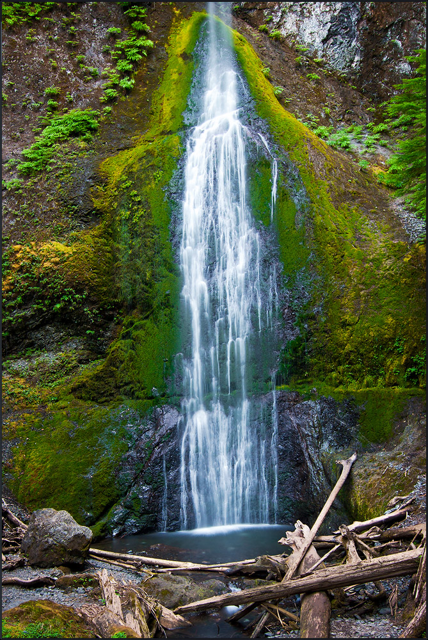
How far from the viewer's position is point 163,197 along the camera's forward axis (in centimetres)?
1038

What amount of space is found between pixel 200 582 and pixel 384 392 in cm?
460

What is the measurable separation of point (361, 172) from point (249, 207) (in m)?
3.41

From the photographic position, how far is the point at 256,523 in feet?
26.8

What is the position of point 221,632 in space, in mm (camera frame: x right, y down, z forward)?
(73, 3251, 4516)

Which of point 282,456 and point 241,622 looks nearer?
point 241,622

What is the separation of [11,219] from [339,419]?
9.00 m

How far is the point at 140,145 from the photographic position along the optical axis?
11.8 meters

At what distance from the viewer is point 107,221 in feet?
35.8

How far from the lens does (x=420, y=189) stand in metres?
7.54

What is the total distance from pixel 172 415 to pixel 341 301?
13.8ft

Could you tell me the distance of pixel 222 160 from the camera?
409 inches

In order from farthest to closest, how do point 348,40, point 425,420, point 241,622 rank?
1. point 348,40
2. point 425,420
3. point 241,622

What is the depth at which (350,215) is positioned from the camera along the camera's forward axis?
9.92 metres

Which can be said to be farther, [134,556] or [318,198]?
[318,198]

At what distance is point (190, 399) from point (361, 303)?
4.01 m

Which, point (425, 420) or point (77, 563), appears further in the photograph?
point (425, 420)

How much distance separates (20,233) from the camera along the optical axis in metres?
10.6

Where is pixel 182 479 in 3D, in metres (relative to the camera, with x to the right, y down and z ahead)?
(-0.62, 3.13, 8.52)

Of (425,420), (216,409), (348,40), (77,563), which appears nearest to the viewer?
(77,563)

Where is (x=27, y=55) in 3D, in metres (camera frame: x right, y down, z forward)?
(-5.80, -8.22, 13.48)

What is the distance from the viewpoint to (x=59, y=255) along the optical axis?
1031 centimetres

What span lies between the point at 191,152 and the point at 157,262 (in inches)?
118
